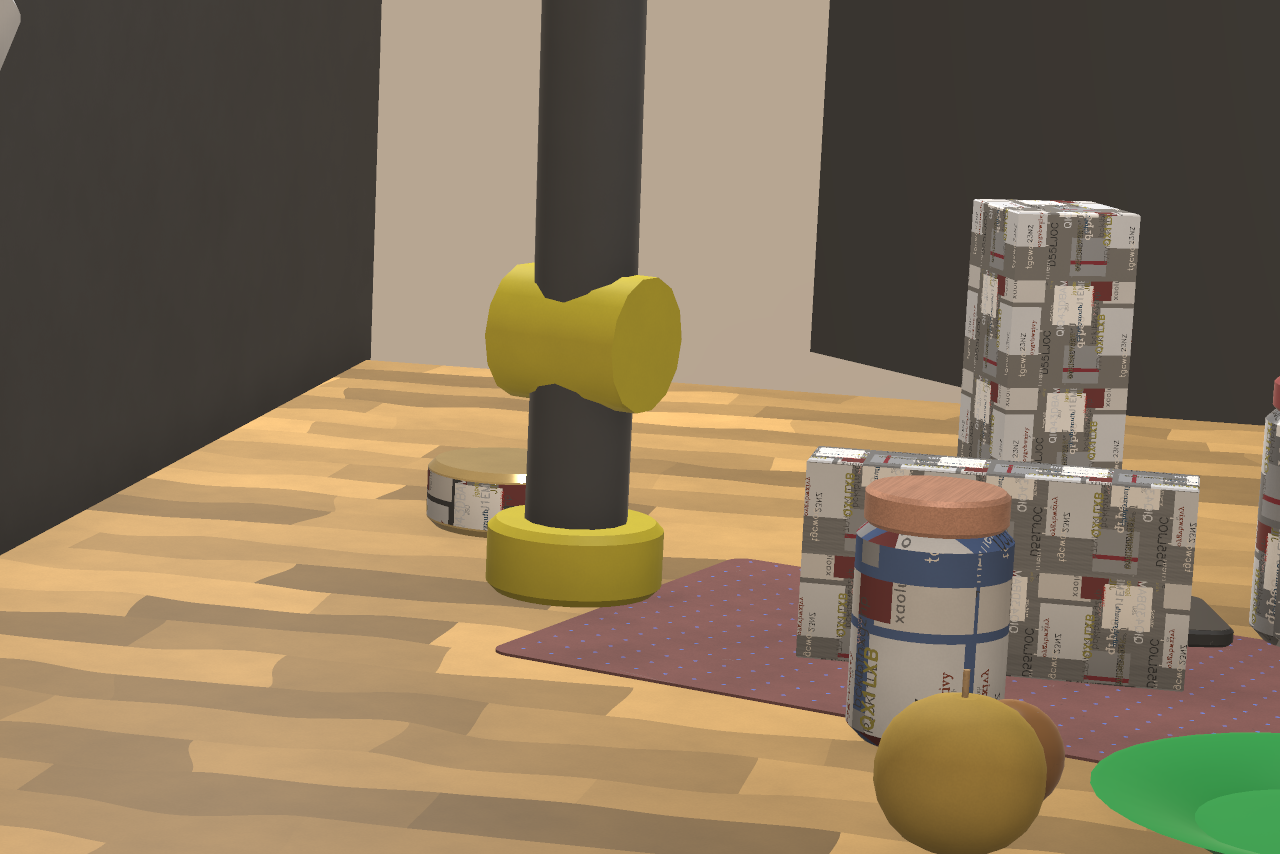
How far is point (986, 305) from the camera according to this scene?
1646 mm

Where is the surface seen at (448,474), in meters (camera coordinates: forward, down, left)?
(1.617, 0.025, 0.101)

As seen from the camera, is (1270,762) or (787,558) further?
(787,558)

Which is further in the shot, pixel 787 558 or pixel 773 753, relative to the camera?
pixel 787 558

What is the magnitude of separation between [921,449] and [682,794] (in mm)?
794

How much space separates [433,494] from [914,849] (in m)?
0.567

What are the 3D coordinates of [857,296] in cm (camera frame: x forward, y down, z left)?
(698.3, -29.8, -49.6)

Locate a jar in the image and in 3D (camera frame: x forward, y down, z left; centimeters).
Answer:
[928, 596], at (121.9, 6.7, -11.5)

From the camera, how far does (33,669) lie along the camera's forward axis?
4.295ft

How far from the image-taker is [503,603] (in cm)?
146.9

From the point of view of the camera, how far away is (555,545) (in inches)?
57.25

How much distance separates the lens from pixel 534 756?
3.980 feet

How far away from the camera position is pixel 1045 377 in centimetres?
162.1

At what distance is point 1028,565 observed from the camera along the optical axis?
1.359 meters

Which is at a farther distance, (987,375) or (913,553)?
(987,375)

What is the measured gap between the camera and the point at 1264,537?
4.746 ft

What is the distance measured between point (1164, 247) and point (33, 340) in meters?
4.839

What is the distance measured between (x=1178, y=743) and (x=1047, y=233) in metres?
0.453
